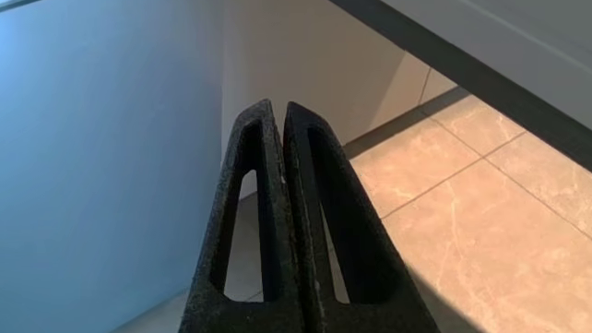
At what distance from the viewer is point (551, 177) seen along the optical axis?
148.3cm

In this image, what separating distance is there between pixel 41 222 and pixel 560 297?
100.2 centimetres

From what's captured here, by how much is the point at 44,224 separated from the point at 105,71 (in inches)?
9.71

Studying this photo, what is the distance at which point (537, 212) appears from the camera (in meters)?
1.40

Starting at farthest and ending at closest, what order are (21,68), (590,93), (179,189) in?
1. (179,189)
2. (21,68)
3. (590,93)

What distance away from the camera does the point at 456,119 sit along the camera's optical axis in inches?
63.11

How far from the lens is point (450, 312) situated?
3.968 feet

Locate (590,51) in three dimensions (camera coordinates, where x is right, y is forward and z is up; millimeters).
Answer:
(166, 358, 66)

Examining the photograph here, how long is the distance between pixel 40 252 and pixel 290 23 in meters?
0.52

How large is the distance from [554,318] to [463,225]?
0.25 m

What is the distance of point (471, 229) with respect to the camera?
135.8 centimetres

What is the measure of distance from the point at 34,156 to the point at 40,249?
17.5 cm

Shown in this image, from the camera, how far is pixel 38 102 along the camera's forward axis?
2.204 feet

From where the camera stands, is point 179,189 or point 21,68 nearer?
point 21,68

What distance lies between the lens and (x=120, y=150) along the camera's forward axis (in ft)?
2.65

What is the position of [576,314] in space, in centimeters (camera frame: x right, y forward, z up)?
(53.8, 123.9, -28.4)

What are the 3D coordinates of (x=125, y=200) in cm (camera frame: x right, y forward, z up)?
(-25.7, 88.0, -5.0)

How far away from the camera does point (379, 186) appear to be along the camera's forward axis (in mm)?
1421

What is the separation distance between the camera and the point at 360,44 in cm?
114.9

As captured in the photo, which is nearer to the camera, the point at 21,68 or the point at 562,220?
the point at 21,68

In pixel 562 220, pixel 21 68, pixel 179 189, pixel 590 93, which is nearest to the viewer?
pixel 590 93

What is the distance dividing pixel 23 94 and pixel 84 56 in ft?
0.27
